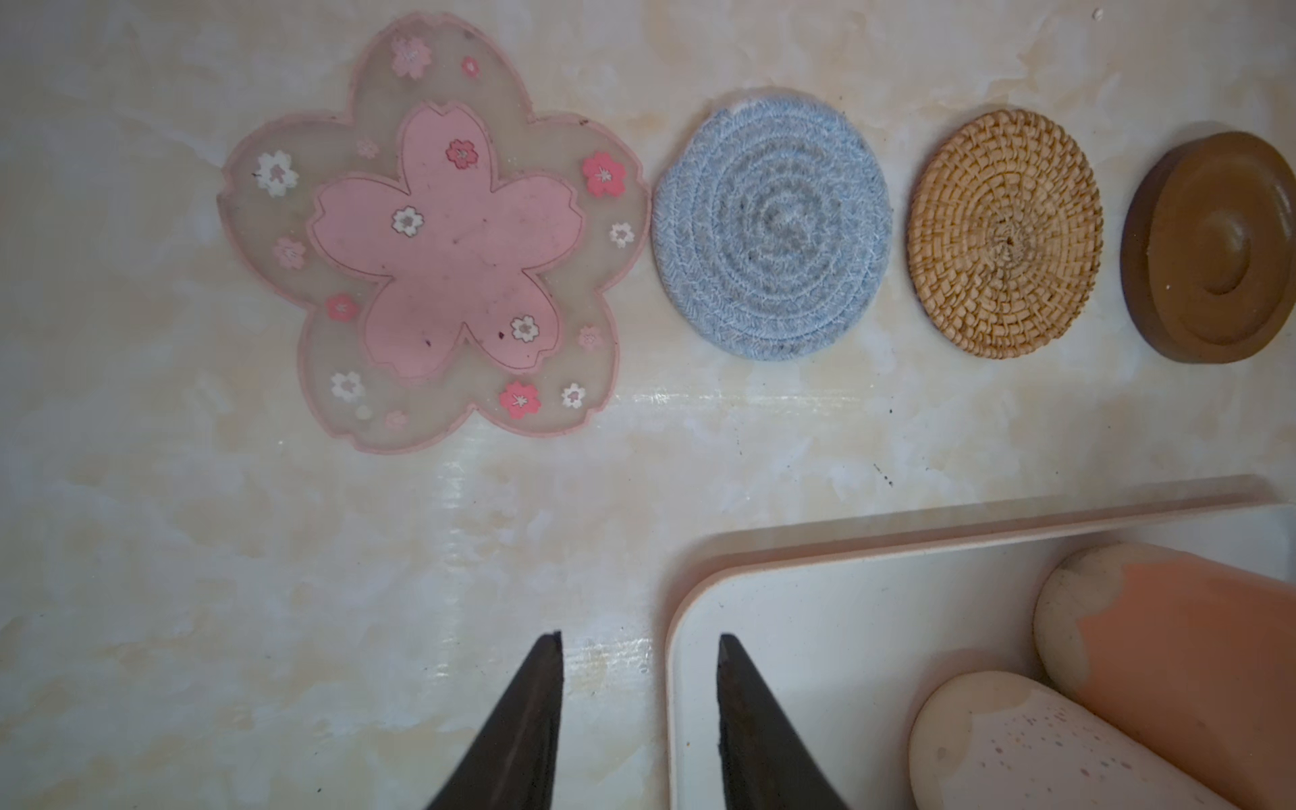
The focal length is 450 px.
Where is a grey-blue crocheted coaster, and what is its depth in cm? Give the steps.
Position in the image: (771, 209)
Edge pixels: (699, 332), (850, 124)
Size in pixels = √((850 - 699)² + (332 - 124)²) = 257 px
Physical size ≈ 10.9 cm
Distance from the camera = focal length · physical size / size in pixels = 450 · 10.9 / 257 = 19.1 cm
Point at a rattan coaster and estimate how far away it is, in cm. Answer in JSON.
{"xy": [1006, 212], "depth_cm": 21.4}
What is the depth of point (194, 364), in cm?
16.3
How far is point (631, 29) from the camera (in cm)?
18.3
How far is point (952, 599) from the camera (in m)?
0.226
